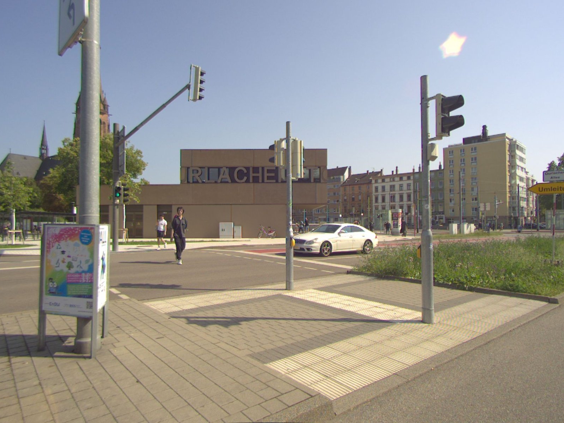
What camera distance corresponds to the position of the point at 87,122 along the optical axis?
3.49m

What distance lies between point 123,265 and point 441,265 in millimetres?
8966

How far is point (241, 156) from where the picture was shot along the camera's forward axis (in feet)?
99.4

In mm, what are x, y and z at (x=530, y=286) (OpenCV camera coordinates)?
(4870, 1420, 6967)

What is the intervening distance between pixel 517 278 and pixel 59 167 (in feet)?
278

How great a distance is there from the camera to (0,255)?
1290 centimetres

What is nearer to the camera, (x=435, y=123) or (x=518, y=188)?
(x=435, y=123)

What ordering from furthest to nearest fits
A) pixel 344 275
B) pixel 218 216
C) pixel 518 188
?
pixel 218 216 > pixel 518 188 > pixel 344 275

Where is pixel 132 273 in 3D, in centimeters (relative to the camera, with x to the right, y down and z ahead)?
(-386, 153, 878)

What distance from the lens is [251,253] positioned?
14145 mm

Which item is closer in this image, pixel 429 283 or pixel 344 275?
pixel 429 283

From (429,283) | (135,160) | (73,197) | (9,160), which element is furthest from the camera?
(135,160)

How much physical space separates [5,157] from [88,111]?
84.1ft

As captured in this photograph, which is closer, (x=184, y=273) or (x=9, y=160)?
(x=184, y=273)

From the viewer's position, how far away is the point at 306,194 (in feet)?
100

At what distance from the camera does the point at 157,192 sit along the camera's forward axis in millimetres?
29970

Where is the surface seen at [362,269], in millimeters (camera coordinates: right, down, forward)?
(2221, 1544, 9642)

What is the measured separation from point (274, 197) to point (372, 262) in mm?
21057

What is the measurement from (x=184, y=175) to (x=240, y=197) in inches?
208

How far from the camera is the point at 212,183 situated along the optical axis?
30150mm

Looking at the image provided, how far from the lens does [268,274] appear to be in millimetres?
9304

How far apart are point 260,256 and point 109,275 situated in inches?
233

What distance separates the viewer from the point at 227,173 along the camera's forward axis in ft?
99.9
